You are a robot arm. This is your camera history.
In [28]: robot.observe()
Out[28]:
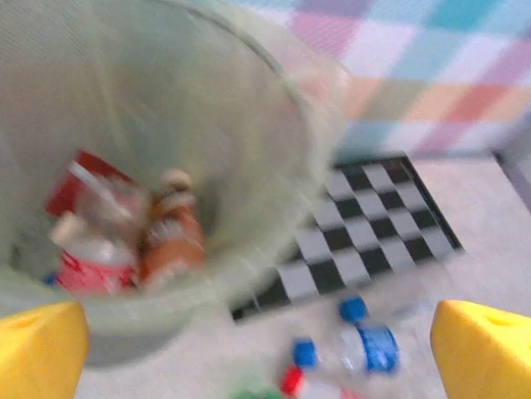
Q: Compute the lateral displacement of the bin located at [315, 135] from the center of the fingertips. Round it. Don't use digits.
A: four centimetres to the right
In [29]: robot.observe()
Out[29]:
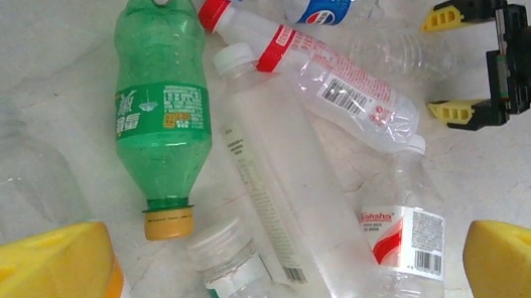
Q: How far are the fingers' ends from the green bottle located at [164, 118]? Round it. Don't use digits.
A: sixteen centimetres
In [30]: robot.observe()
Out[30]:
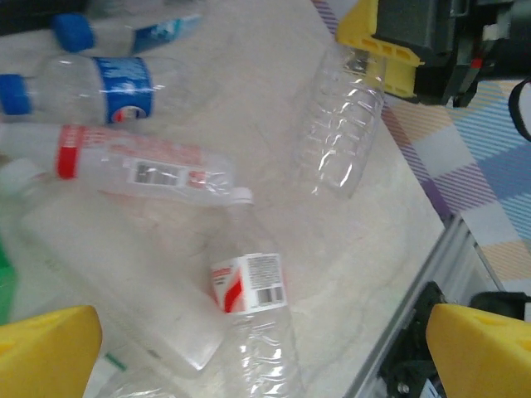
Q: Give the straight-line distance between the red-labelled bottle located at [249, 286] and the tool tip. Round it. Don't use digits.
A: nineteen centimetres
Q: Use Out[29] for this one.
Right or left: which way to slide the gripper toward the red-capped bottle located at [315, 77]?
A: right
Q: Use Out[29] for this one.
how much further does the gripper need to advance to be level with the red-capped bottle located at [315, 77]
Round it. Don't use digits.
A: twenty-two centimetres
